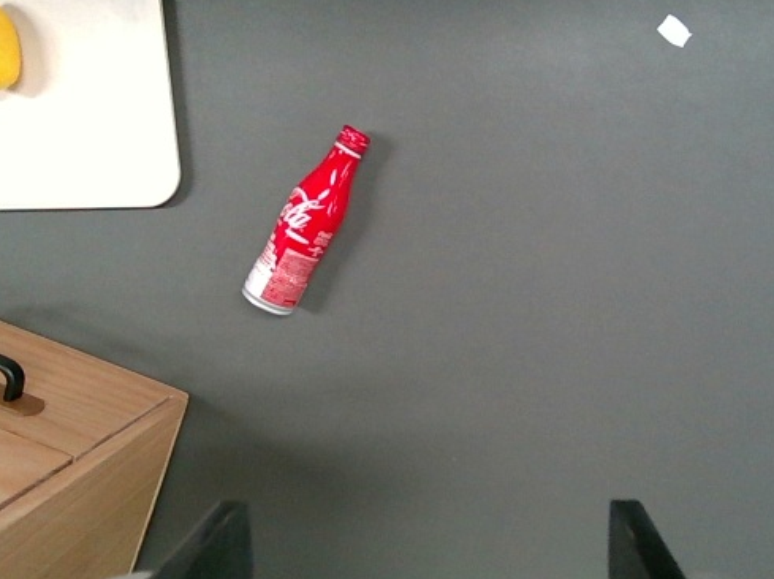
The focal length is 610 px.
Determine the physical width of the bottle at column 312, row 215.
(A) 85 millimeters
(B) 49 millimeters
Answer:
(B) 49 millimeters
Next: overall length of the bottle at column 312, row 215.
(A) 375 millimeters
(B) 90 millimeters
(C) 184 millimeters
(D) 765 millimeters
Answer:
(C) 184 millimeters
